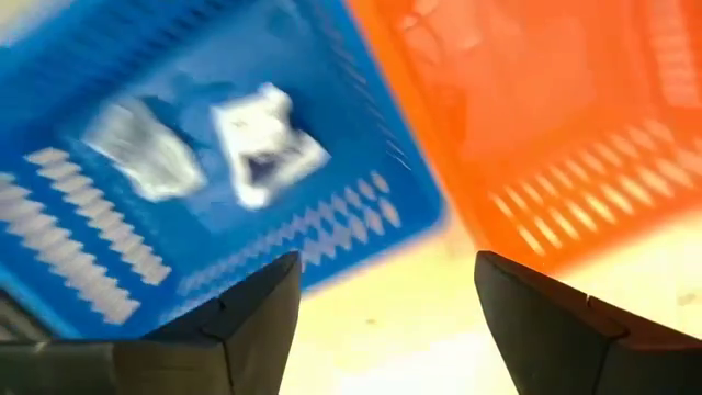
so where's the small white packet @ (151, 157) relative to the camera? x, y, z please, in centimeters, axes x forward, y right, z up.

(15.9, -9.1, 2.0)

